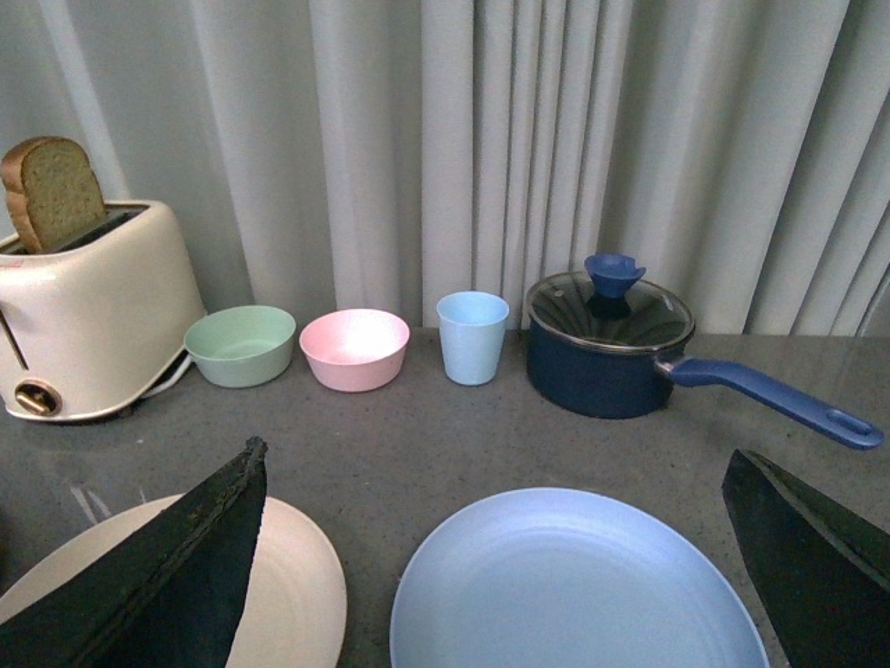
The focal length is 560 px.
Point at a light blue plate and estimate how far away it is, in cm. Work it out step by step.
Location: (577, 592)
Edge pixels: (402, 577), (723, 577)
Apparent size = 723 − 402 = 321 px
Physical size ≈ 21.4 cm
Depth = focal length × physical size ÷ apparent size = 560 × 21.4 ÷ 321 = 37.3 cm
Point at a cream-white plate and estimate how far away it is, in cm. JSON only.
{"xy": [299, 585], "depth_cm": 37.1}
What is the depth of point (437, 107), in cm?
56.6
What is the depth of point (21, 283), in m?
0.454
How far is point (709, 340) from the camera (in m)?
0.706
